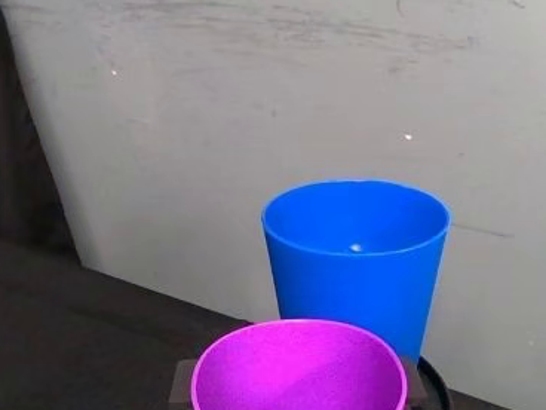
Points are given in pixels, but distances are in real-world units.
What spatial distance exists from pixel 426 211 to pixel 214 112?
0.51 meters

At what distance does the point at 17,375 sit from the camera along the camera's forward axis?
0.39m

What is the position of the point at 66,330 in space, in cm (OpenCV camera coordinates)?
(-15.3, 9.2, 42.7)

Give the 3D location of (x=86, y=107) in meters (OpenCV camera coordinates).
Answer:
(-0.266, -0.139, 0.821)

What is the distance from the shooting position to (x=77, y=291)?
46.7 cm

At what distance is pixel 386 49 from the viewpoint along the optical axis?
21.74 inches

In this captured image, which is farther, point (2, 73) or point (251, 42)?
point (2, 73)

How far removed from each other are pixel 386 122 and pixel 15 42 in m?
0.57

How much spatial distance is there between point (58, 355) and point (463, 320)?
0.44 m

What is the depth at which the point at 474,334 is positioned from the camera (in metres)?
0.66

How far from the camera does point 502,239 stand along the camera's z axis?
1.913 ft

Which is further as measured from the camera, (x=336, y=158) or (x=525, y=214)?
(x=336, y=158)

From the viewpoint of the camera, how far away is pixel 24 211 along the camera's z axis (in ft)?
2.86

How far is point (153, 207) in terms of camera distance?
2.774 ft

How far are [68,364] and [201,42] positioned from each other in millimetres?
401

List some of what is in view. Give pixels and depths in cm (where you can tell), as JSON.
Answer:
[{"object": "blue cup", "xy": [356, 263], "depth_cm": 19.0}, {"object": "purple cup", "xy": [298, 403]}]

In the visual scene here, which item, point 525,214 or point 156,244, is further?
point 156,244

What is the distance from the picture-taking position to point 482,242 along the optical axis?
59.6cm
